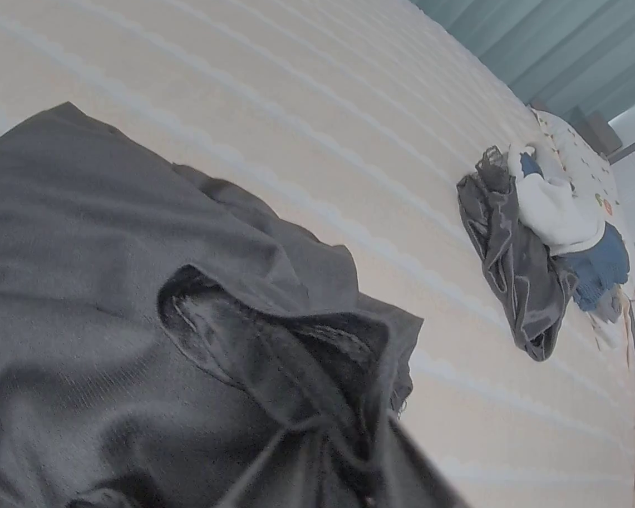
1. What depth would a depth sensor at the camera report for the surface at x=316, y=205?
Approximately 22.1 centimeters.
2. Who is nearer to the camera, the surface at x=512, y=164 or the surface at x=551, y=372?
The closer one is the surface at x=551, y=372.
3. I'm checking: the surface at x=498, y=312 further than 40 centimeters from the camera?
no
